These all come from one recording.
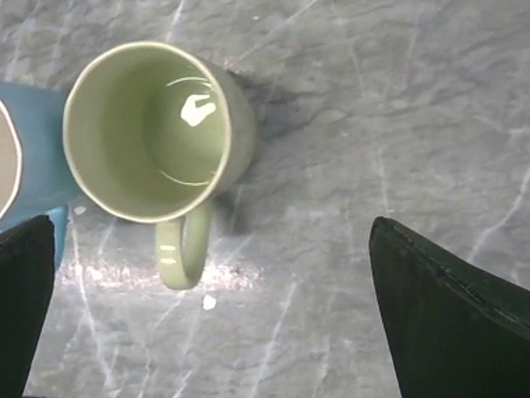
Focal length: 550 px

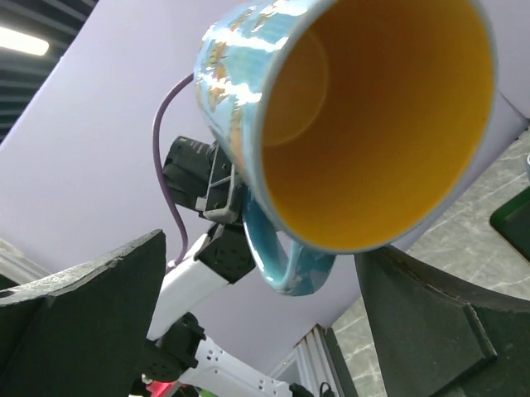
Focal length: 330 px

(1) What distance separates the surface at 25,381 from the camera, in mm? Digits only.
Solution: 68
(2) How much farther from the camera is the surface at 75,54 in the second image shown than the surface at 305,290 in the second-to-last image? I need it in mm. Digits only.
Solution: 333
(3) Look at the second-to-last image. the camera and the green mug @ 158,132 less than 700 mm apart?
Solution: yep
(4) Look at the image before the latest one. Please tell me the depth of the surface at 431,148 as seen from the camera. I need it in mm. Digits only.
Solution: 324
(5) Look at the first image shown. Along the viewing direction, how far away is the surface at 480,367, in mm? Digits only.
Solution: 87
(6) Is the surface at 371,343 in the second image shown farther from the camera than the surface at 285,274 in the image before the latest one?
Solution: yep
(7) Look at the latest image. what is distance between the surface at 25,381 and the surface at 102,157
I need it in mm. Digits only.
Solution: 759
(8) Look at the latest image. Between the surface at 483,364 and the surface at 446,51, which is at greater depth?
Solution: surface at 446,51
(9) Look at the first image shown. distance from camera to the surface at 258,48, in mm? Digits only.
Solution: 333
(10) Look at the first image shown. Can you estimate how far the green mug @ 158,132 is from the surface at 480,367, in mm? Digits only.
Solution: 288
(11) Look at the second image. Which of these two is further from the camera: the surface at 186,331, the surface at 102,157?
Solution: surface at 102,157
